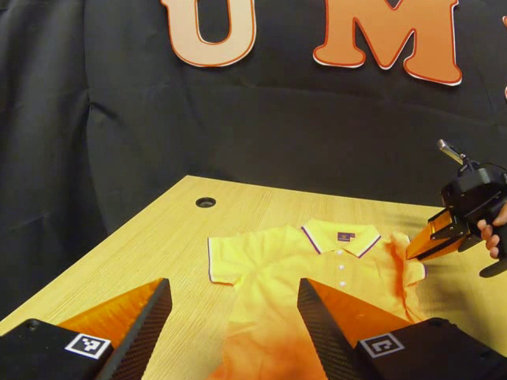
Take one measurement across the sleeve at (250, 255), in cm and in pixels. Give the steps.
Physical size ~ 15.9 cm
Edge pixels: (208, 262), (288, 250)
Size in the image = sqrt((288 - 208)**2 + (262 - 250)**2) = 81 px
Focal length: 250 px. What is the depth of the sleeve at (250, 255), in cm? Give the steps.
Distance from the camera = focal length * physical size / size in the image = 250 * 15.9 / 81 = 49.1 cm
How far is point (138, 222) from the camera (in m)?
0.601
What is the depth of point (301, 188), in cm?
73.4
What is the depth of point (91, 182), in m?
0.783
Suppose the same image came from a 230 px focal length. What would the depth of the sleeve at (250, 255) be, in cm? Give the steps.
Distance from the camera = focal length * physical size / size in the image = 230 * 15.9 / 81 = 45.1 cm
